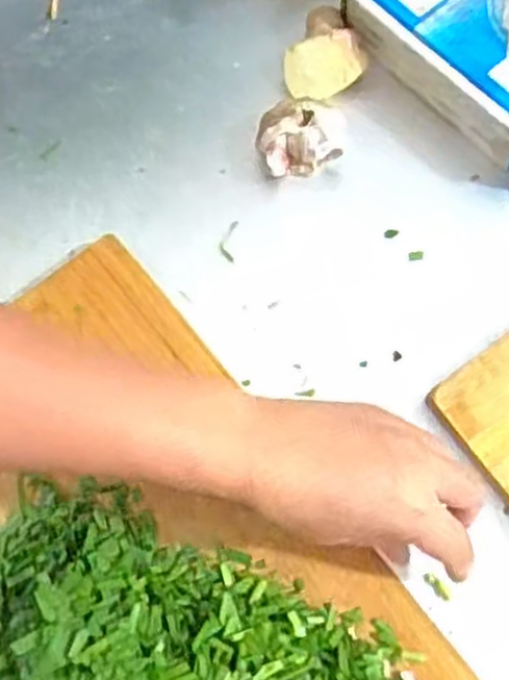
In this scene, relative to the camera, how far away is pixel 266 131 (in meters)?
0.493

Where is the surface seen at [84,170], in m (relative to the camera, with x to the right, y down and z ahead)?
(-0.110, -0.110, 0.532)

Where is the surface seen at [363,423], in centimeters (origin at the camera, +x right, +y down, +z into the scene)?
(5.1, 3.9, 38.0)

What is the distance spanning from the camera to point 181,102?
541mm

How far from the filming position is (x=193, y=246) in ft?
1.666

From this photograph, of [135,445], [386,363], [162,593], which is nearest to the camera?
[135,445]

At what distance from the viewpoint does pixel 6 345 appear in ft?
1.071

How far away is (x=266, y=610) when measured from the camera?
1.358ft

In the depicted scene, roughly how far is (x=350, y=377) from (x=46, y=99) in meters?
0.276

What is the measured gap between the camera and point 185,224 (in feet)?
1.694

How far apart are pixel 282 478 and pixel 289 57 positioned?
290mm

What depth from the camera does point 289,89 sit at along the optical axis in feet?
1.710

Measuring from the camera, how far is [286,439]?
36.3 cm

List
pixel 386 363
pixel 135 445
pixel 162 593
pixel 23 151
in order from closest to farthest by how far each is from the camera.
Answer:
1. pixel 135 445
2. pixel 162 593
3. pixel 386 363
4. pixel 23 151

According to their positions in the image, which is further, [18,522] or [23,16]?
[23,16]

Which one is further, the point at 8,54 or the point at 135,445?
the point at 8,54

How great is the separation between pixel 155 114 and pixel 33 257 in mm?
125

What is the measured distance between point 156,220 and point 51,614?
0.811ft

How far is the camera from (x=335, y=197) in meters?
0.508

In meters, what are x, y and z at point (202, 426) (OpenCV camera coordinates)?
(-0.022, 0.037, 0.348)

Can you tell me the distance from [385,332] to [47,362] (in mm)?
222

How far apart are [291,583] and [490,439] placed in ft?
0.435

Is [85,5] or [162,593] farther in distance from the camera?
[85,5]
